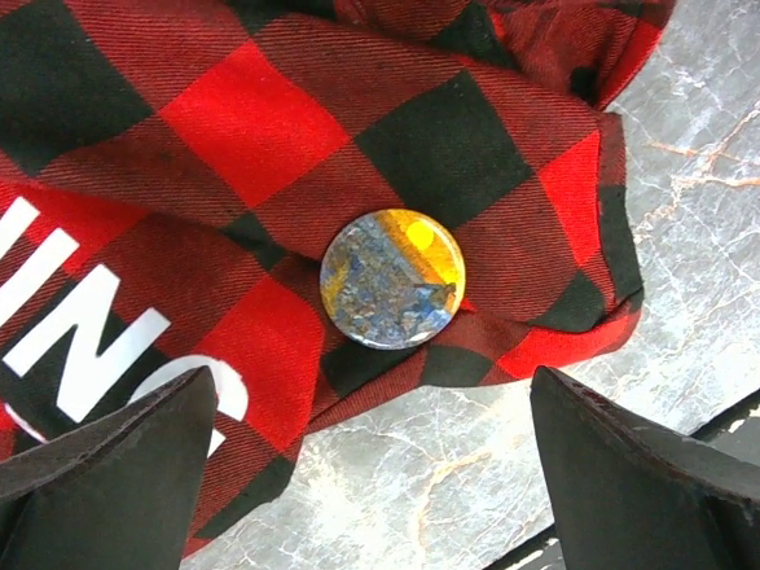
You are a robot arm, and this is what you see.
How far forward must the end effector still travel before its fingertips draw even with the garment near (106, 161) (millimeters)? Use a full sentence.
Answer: Measured along the approach axis, the fingertips are short of the garment near (106, 161) by 41 mm.
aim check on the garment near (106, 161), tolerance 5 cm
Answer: No
